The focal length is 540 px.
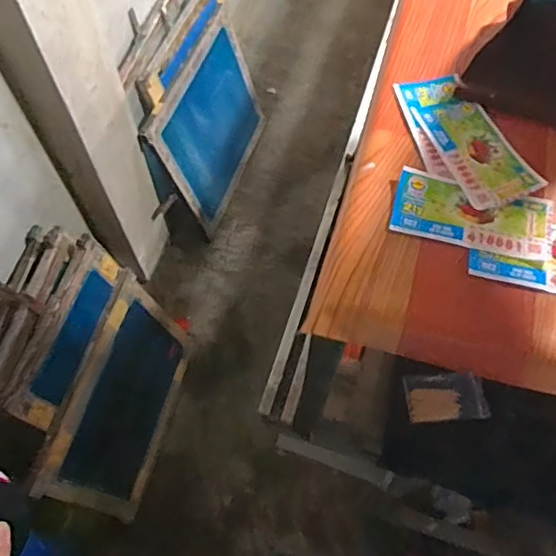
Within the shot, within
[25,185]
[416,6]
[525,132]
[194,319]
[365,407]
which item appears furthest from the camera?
[194,319]

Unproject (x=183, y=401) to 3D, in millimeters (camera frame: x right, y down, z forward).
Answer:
(-298, 390, 1700)

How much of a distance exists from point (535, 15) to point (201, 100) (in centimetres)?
136.8

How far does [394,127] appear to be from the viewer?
1.582 ft

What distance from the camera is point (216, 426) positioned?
1.622m

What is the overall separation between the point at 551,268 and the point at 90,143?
3.638 feet

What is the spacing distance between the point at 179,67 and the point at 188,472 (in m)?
1.198

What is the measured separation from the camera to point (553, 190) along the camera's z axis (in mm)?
445

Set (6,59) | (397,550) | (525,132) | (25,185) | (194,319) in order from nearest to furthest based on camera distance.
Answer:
(525,132) < (6,59) < (25,185) < (397,550) < (194,319)

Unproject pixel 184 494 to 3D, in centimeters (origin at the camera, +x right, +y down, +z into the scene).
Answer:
(-26.8, 62.0, 153.8)

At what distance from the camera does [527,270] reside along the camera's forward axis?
1.345 feet

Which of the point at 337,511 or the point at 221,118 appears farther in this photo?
the point at 221,118

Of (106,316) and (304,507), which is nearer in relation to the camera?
(106,316)

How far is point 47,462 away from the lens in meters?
1.156

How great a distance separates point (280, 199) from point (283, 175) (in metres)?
0.094

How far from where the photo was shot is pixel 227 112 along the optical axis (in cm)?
188.9

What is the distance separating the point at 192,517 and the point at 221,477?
0.432 ft

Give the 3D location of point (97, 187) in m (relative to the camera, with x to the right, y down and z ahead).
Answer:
(-0.456, -0.228, 1.356)

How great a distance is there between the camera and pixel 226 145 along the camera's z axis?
1909 mm

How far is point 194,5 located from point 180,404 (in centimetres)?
125.2

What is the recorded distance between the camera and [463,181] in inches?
17.76

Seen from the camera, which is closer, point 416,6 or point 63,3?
point 416,6

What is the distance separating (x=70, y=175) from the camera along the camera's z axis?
4.263 ft
